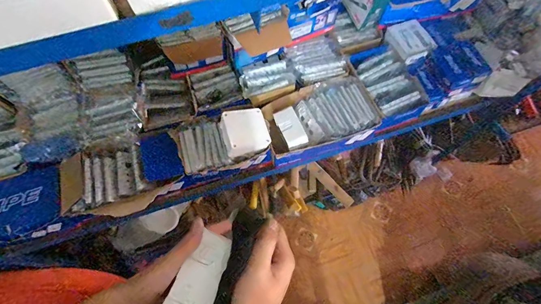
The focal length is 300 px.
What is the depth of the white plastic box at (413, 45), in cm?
85.8
